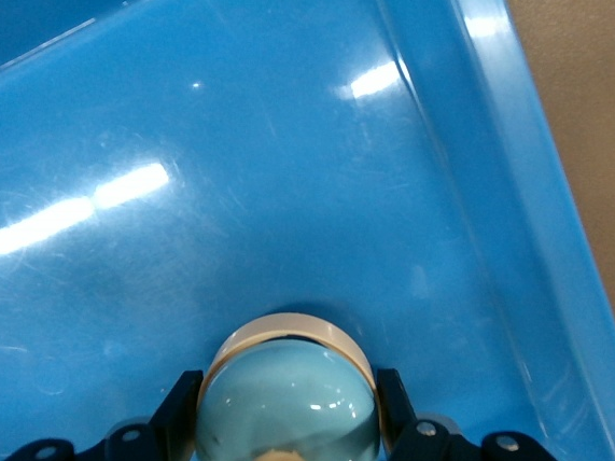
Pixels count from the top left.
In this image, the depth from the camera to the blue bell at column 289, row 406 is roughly 115 mm.
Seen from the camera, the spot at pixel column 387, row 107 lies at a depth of 143 mm.
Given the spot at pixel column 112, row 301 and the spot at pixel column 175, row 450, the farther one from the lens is the spot at pixel column 112, row 301.
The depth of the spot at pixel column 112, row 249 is 157 mm.
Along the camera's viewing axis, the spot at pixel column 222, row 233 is 154 mm out.
